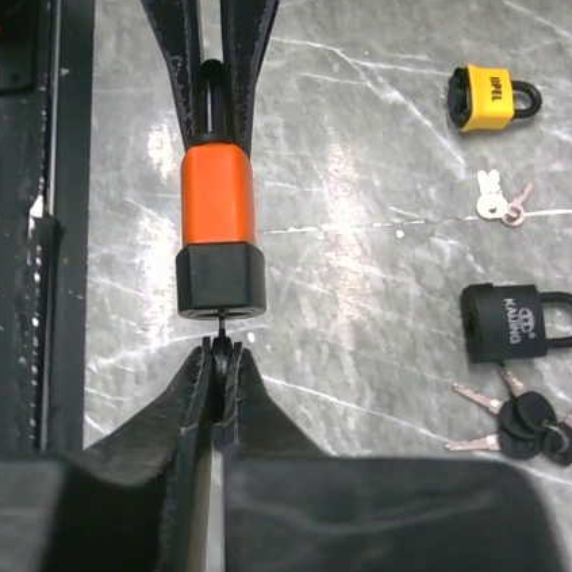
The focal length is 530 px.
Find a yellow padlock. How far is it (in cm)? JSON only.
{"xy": [482, 103], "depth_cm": 40.5}
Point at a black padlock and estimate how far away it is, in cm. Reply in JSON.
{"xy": [503, 318], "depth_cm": 37.1}
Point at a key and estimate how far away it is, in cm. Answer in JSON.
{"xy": [515, 214], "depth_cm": 41.0}
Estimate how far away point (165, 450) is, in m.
0.079
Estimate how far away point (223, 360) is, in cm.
13.3
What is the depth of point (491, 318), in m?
0.372
